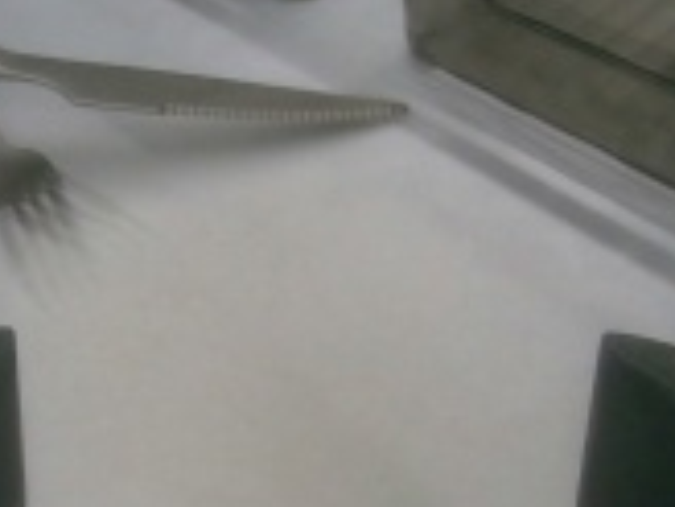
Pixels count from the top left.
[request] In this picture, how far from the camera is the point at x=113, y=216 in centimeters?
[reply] About 25.9 centimetres.
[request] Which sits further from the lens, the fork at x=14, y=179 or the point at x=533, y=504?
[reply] The fork at x=14, y=179, I'd say.
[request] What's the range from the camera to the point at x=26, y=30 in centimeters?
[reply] 33.1 centimetres.
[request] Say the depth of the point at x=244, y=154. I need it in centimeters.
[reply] 27.1 centimetres from the camera.
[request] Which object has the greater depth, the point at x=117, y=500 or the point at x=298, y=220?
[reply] The point at x=298, y=220 sits farther back.
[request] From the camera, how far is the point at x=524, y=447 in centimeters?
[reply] It's about 19.7 centimetres away.
